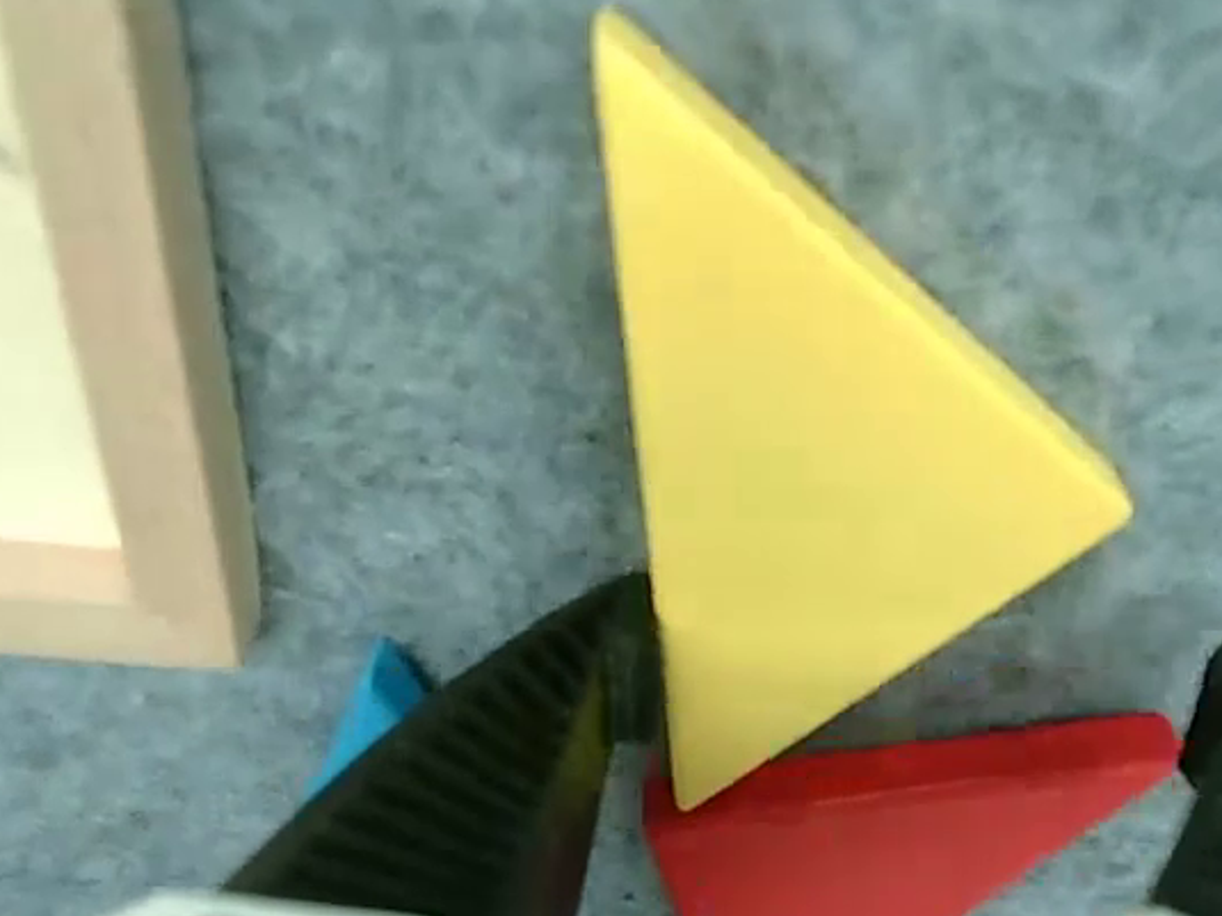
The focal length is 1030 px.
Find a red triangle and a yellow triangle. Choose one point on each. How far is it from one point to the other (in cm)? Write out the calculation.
Red triangle: pixel (880, 834), depth ≈ 13.1 cm
Yellow triangle: pixel (812, 437), depth ≈ 9.3 cm
Gap in the image plane ≈ 5.3 cm
Depth gap = 13.1 - 9.3 = 3.8 cm
Distance = √(gap in the image plane² + depth gap²) = √(5.3² + 3.8²) = 6.5 cm
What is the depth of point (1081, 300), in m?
0.098
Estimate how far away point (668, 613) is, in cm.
10.6
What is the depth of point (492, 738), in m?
0.093
